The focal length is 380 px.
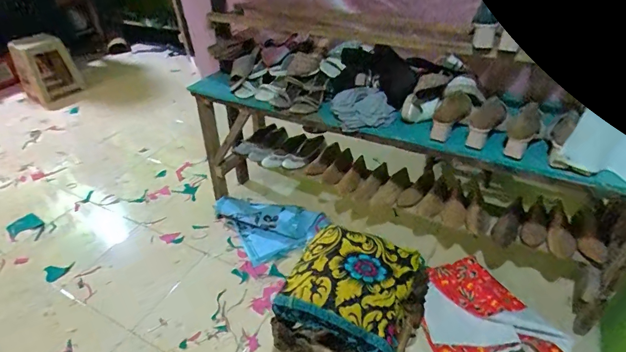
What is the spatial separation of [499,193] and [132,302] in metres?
1.511

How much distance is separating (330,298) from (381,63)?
790 millimetres

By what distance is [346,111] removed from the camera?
3.824 ft

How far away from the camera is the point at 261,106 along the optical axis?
136.6 centimetres

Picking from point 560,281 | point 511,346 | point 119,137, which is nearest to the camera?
point 511,346

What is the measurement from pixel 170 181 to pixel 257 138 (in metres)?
0.589

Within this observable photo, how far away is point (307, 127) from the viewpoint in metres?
1.403

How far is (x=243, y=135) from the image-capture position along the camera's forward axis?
166.4cm

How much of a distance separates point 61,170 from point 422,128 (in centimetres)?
190.2

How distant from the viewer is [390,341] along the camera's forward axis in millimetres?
752

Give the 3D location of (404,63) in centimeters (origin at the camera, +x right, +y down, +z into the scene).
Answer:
(29.3, -36.0, 123.0)

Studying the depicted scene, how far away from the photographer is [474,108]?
105.8cm

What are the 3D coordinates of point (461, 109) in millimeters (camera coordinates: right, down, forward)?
(409, -182, 1059)

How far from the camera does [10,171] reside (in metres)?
2.121

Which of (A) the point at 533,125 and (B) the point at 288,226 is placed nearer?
(A) the point at 533,125

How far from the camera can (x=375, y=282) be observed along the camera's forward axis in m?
0.815

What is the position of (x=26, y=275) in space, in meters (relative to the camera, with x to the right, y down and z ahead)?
(-1.154, 0.402, 1.545)

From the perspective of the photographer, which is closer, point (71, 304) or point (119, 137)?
point (71, 304)

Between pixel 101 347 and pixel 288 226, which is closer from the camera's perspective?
pixel 101 347

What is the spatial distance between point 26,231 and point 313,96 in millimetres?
1445

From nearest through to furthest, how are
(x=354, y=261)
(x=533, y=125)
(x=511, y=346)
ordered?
(x=354, y=261) → (x=533, y=125) → (x=511, y=346)

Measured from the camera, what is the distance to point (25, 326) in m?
1.349

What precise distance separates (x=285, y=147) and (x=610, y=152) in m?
1.124
